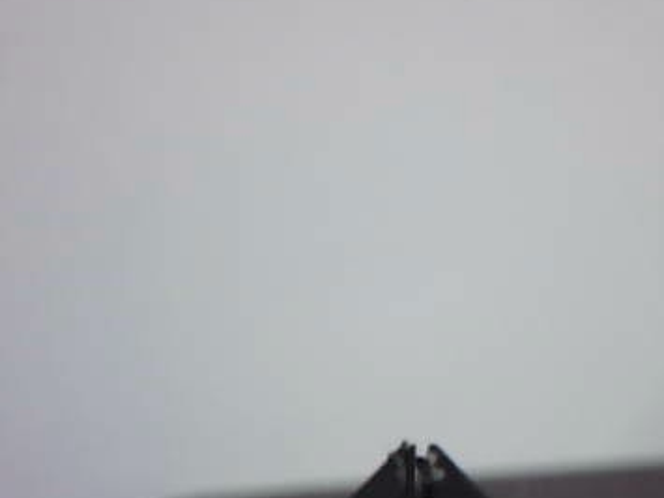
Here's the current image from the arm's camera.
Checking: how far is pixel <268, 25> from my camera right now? Approximately 0.758 meters
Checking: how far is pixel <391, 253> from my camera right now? Approximately 0.775 meters
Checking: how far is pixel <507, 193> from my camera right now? Approximately 0.754 meters
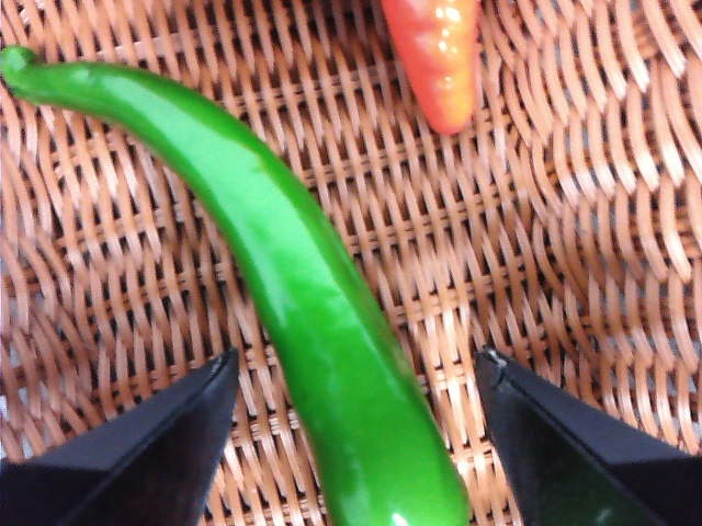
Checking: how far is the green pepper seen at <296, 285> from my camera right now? Approximately 0.112 meters
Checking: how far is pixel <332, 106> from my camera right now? Approximately 0.149 meters
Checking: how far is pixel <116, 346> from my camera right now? Approximately 0.149 meters
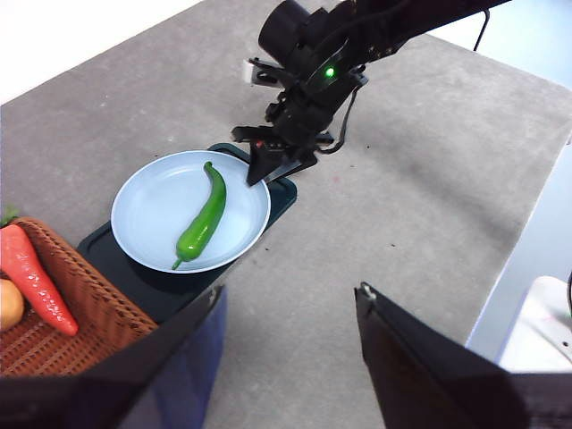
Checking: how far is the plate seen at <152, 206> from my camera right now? Approximately 0.561 meters
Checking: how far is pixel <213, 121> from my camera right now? Approximately 0.680 meters
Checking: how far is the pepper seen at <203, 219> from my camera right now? Approximately 0.523 meters
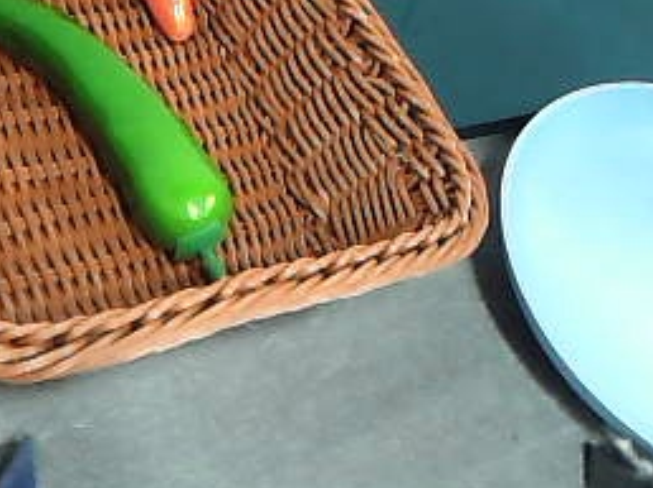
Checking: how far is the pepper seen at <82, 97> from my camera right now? Approximately 0.396 meters
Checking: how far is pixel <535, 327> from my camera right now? Approximately 0.423 meters
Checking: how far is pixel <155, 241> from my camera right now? Approximately 0.381 meters
